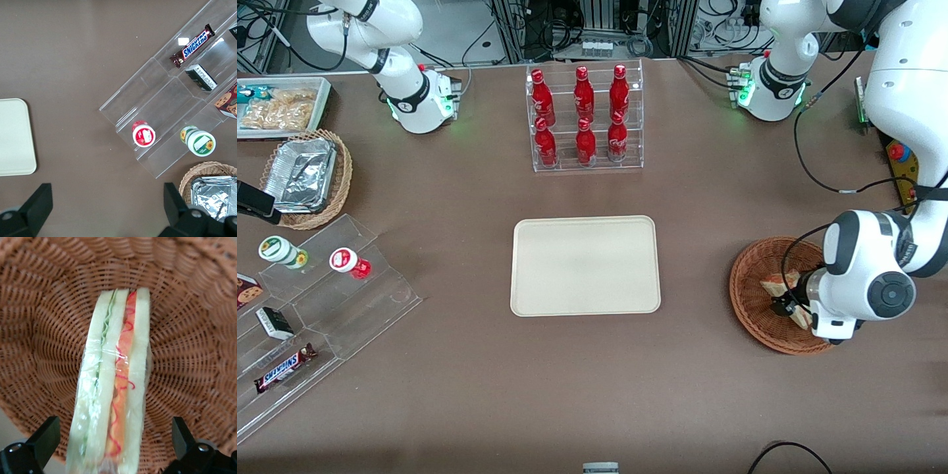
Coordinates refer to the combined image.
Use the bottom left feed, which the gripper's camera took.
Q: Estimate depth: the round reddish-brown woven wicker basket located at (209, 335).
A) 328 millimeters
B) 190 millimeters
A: B
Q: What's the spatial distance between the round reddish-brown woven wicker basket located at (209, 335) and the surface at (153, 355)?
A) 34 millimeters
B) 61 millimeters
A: B
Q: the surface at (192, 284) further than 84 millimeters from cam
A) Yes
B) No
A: A
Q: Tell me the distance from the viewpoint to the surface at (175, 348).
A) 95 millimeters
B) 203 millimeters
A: B
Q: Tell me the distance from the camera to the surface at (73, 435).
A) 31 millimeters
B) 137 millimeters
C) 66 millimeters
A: B
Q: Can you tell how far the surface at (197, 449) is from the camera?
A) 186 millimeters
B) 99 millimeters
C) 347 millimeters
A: B
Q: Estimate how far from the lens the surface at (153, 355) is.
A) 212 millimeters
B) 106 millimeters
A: A
